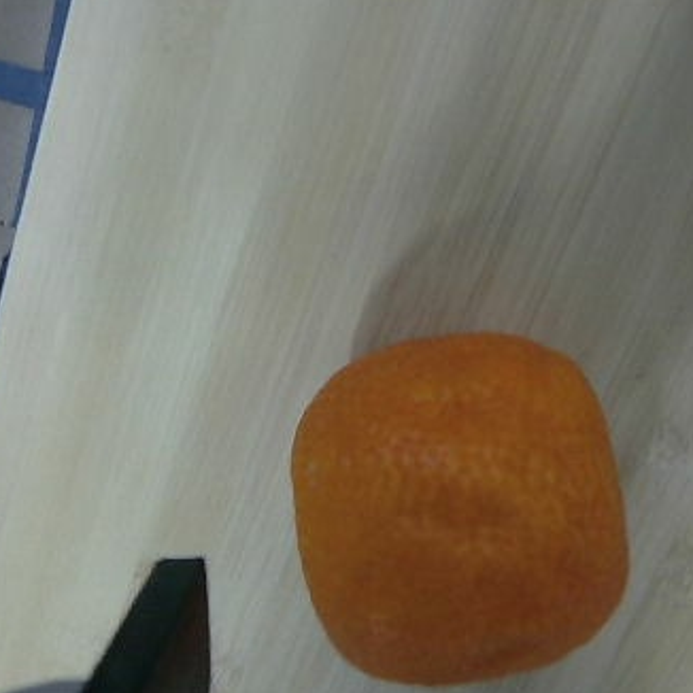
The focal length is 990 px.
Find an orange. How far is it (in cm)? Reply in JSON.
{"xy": [464, 530], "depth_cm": 19.0}
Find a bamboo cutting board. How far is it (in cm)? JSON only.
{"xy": [407, 75], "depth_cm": 22.8}
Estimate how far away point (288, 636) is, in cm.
28.3
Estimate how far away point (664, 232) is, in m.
0.238
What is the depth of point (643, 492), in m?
0.262
